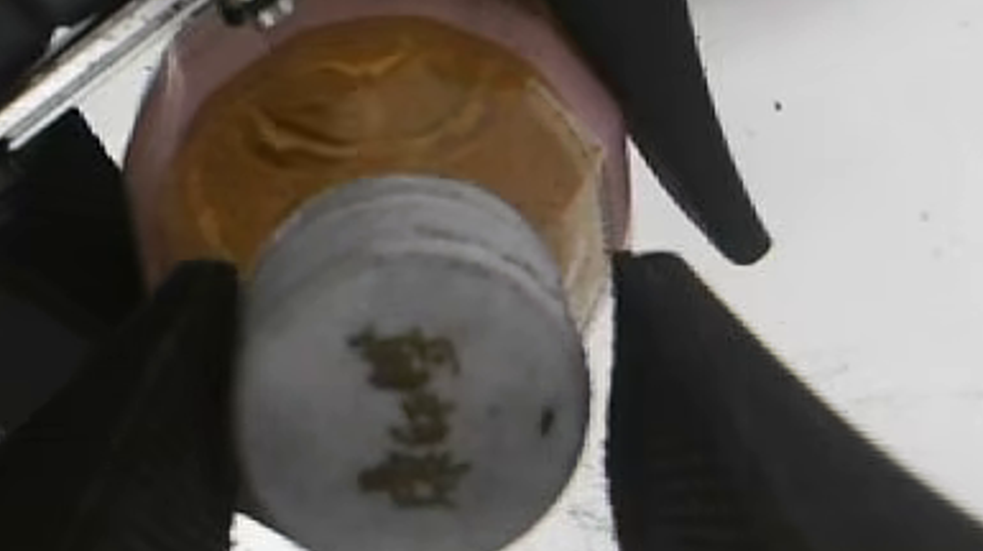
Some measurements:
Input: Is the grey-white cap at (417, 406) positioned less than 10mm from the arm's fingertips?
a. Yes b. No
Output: b. No
